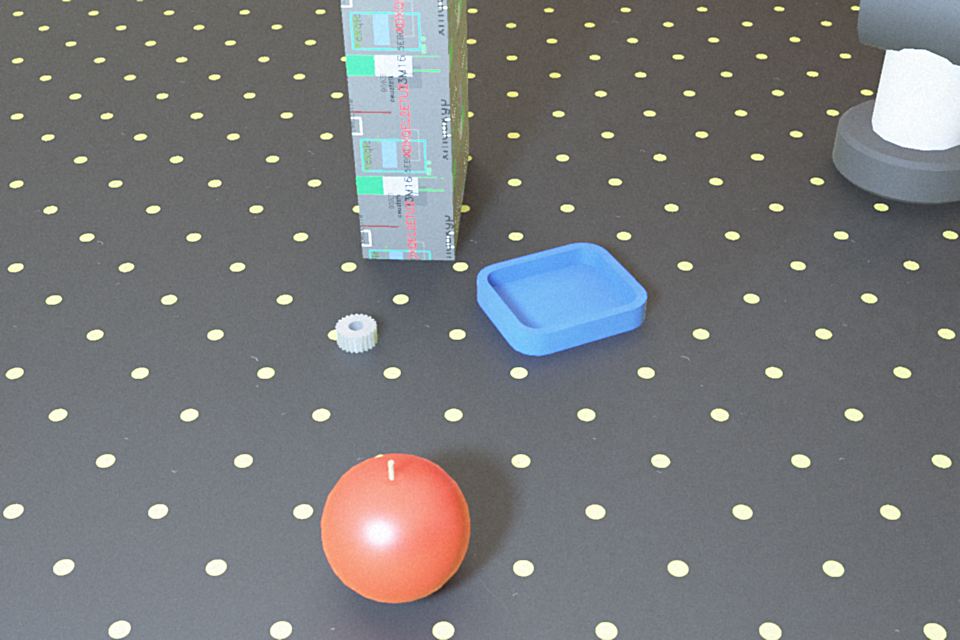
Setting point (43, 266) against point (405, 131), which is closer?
point (405, 131)

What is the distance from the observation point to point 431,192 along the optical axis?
2.575 ft

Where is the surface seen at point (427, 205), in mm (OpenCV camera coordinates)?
(-36, -79, 791)

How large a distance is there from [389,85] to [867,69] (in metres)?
0.535

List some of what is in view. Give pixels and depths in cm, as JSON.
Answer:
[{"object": "gear", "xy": [356, 333], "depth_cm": 73.1}]

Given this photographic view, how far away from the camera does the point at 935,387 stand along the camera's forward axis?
0.700m

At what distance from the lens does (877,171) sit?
0.869 metres

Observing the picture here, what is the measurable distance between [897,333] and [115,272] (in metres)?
0.532

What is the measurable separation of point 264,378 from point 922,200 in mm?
506

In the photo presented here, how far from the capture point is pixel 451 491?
55.5 centimetres

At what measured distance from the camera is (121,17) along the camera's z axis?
1.188 m

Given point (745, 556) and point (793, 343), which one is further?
point (793, 343)

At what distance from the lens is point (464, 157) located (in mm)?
892

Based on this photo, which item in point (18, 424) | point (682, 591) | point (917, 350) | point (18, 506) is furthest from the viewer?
point (917, 350)

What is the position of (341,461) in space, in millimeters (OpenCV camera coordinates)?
(-79, 80, 654)

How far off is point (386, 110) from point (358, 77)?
28 mm

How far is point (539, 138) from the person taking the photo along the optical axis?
37.96 inches

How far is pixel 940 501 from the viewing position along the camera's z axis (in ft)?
2.046
